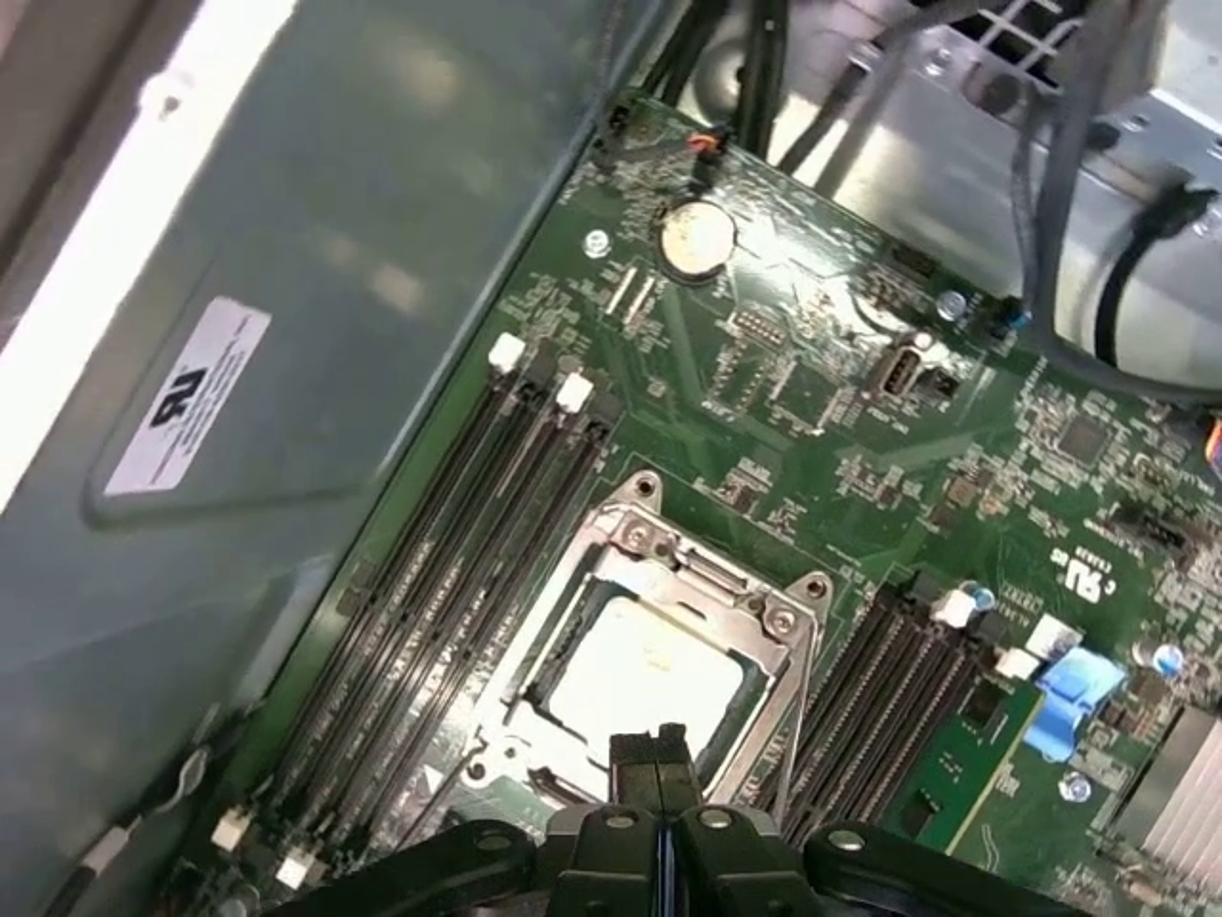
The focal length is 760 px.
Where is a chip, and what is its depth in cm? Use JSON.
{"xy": [1083, 440], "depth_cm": 21.2}
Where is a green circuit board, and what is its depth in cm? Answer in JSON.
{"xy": [986, 478], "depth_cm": 21.1}
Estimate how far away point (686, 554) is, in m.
0.207
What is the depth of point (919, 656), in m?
0.211
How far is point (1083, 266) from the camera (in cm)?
22.3
